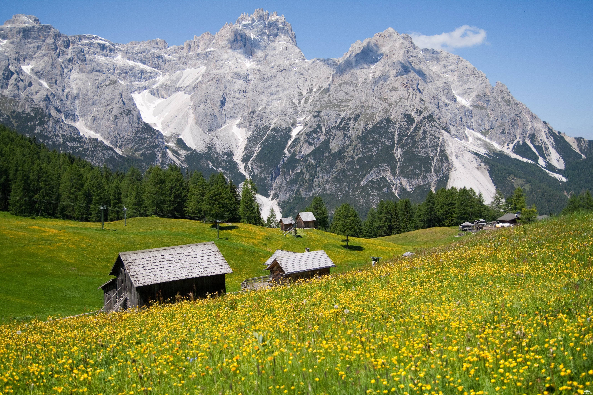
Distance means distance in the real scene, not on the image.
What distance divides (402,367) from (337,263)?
210 feet

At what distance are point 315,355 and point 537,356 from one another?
4296 millimetres

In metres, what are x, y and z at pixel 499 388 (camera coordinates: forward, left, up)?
(5.65, -3.22, -3.03)

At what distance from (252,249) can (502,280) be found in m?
55.7

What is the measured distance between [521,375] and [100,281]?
48.9 m

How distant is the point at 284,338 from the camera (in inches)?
378

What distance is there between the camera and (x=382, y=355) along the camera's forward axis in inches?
299

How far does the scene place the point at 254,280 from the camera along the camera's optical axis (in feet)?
154

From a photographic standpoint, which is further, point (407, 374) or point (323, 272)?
point (323, 272)

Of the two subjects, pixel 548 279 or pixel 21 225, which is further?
pixel 21 225

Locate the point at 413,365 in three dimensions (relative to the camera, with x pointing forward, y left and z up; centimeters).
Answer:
(656, -215, -310)

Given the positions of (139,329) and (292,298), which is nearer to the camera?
(139,329)

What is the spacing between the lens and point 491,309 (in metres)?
10.4

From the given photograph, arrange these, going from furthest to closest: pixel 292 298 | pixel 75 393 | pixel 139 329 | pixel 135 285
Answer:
pixel 135 285 > pixel 292 298 > pixel 139 329 > pixel 75 393

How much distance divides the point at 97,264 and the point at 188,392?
51068mm

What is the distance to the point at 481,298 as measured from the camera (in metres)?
12.2

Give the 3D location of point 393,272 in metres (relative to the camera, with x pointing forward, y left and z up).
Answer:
(20.84, -5.65, -4.39)

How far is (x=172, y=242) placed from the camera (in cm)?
6438

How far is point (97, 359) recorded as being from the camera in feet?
33.4

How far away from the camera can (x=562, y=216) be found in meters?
31.4

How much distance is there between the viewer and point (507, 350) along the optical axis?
6.82 metres

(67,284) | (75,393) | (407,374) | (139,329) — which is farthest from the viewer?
(67,284)

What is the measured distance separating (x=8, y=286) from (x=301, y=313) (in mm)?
40054
